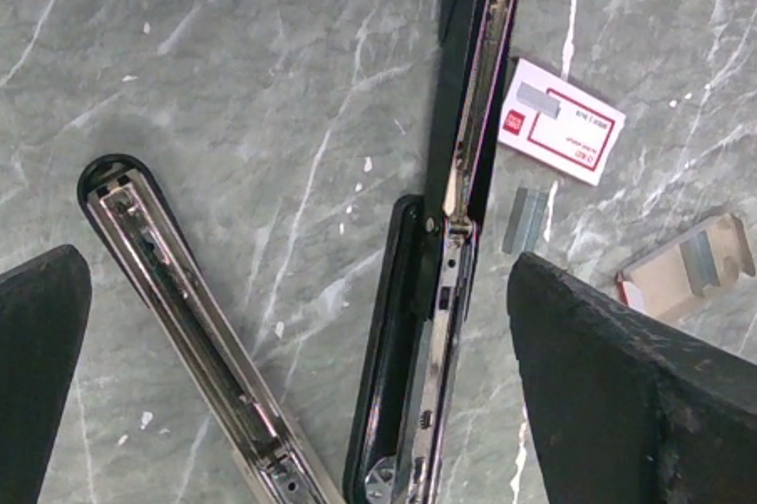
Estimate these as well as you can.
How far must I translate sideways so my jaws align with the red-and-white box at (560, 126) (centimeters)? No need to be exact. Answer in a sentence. Measured left/right from the fingertips, the red-and-white box at (560, 126) sits 12 cm to the right.
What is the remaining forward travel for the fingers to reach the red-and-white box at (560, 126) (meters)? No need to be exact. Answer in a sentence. The forward distance from the fingertips along the gripper's pointing direction to the red-and-white box at (560, 126) is 0.15 m.
